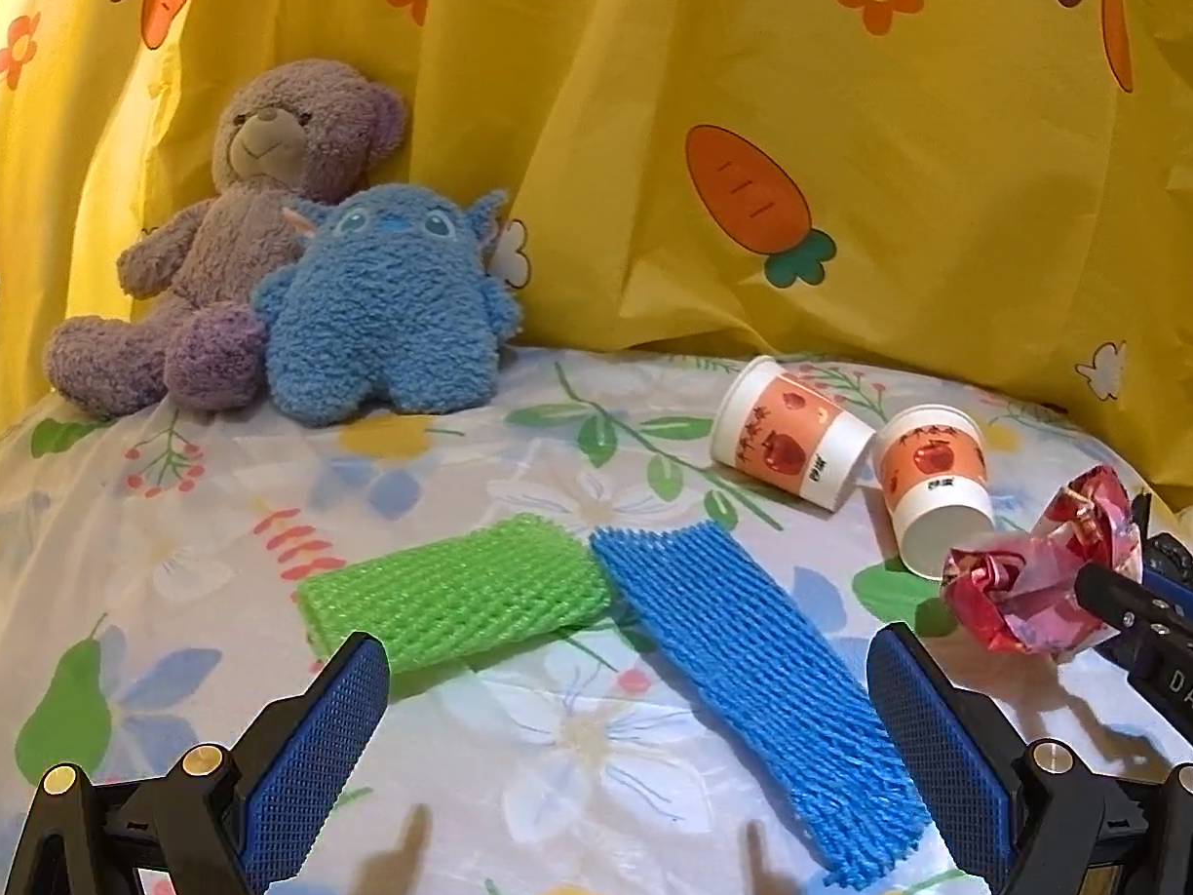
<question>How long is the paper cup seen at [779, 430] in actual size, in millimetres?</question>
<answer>Estimated 83 millimetres.</answer>
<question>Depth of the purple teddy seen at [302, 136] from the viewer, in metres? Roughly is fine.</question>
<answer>Roughly 0.40 metres.</answer>
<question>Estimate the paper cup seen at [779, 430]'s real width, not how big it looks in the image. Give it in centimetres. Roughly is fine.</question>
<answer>About 6 centimetres, judging by the image.</answer>
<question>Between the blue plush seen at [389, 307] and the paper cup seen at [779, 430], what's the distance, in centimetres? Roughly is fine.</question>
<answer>It comes to 26 centimetres.</answer>
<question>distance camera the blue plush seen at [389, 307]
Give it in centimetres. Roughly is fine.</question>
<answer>It's roughly 36 centimetres from the lens.</answer>
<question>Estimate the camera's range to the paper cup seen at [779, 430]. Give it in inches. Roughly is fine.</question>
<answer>12 inches or so.</answer>
